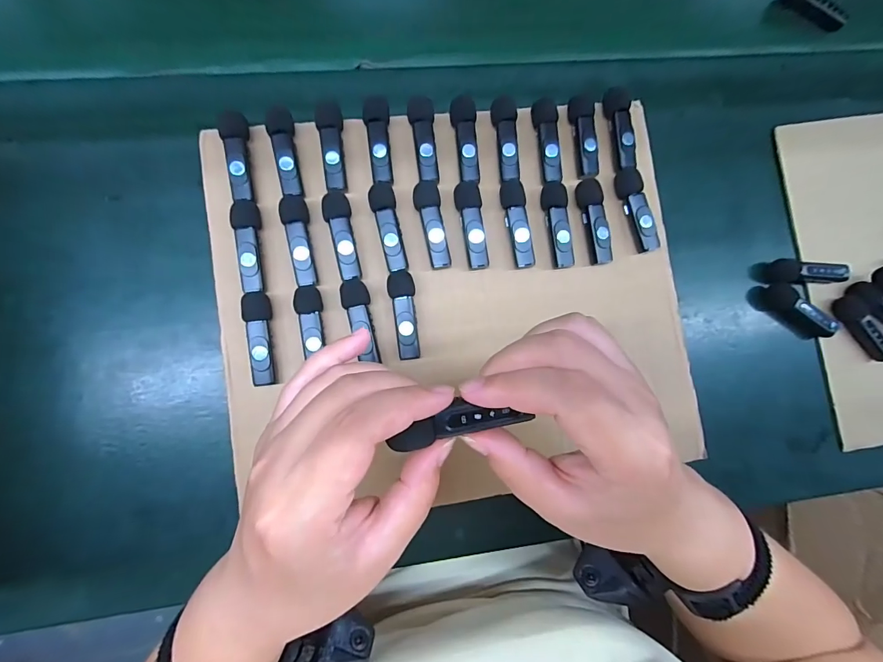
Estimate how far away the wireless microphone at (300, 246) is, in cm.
29.2
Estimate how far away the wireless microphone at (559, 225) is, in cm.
30.9
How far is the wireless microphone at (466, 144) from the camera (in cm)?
30.4
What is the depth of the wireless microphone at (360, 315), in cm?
29.2
